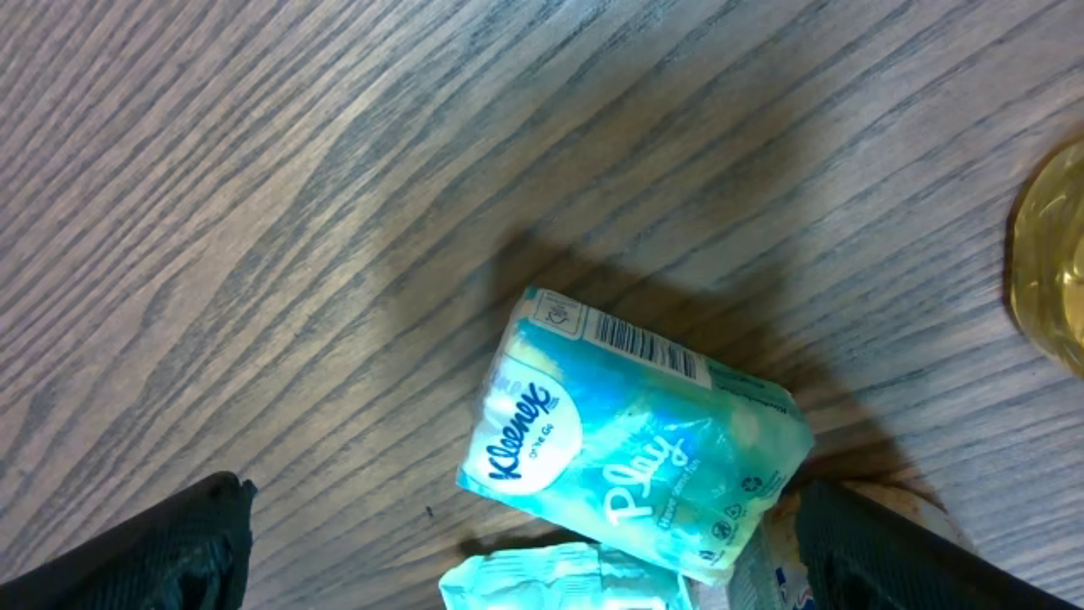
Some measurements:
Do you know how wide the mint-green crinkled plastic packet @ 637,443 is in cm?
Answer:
The mint-green crinkled plastic packet @ 637,443 is approximately 6.9 cm in width.
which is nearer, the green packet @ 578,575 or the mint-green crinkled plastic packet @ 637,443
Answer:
For the green packet @ 578,575 versus the mint-green crinkled plastic packet @ 637,443, closer to the camera is the mint-green crinkled plastic packet.
